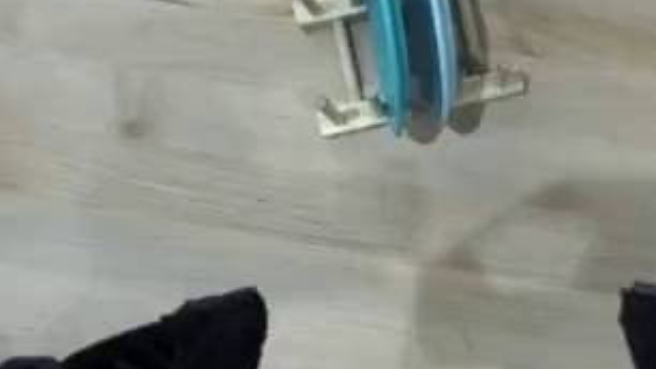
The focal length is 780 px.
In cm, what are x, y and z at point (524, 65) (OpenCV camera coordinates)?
(12.1, -7.3, 47.8)

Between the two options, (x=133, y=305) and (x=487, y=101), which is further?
(x=133, y=305)

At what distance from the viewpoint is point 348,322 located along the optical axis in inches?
19.25

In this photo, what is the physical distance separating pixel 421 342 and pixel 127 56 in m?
0.258

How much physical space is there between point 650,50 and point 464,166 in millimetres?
133

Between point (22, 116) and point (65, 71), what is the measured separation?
0.040 m

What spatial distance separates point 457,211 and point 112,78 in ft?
0.766

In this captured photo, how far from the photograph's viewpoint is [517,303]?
470 mm

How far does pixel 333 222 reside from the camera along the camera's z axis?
494 millimetres

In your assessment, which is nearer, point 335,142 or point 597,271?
point 597,271

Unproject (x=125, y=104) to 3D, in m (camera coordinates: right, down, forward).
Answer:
(-0.125, -0.049, 0.523)

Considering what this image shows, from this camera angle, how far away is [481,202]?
47.8 centimetres

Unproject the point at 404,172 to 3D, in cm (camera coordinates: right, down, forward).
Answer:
(4.8, -0.7, 48.8)

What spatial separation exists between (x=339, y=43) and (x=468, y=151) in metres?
0.102

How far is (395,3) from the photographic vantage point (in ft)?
1.223

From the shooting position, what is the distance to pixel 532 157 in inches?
18.63

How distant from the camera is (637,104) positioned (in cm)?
46.3

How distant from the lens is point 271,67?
507 millimetres

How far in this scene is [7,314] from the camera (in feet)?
1.739

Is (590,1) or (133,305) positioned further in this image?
(133,305)

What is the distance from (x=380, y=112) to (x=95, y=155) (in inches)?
7.34

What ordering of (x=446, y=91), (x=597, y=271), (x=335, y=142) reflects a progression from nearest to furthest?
(x=446, y=91)
(x=597, y=271)
(x=335, y=142)

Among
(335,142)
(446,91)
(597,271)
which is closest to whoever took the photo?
(446,91)
